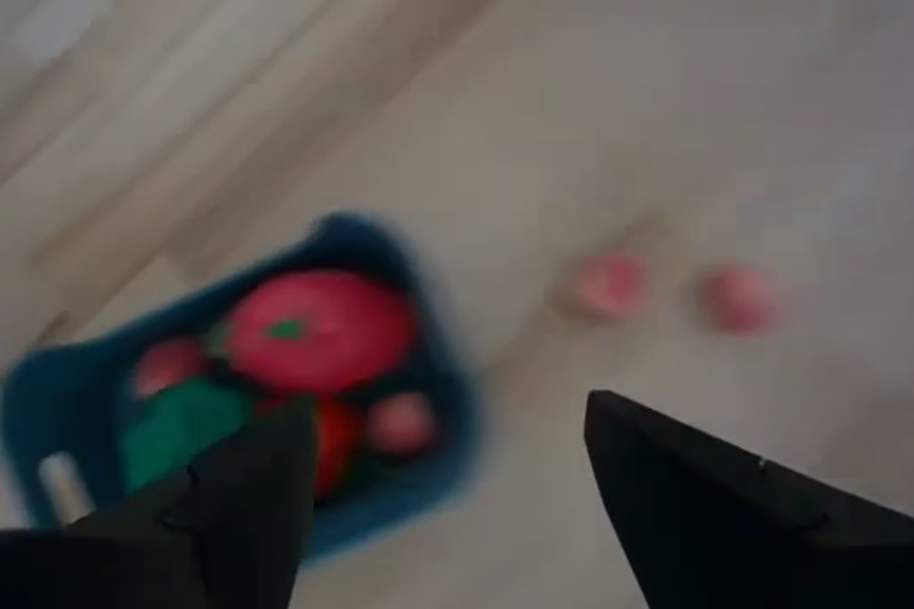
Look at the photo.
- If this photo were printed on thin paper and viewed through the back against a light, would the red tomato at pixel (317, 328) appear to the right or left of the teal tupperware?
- Left
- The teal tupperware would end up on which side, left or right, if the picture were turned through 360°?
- Left
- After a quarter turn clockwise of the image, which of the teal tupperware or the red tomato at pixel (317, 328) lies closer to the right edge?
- The red tomato
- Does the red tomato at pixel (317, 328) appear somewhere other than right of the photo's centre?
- Yes
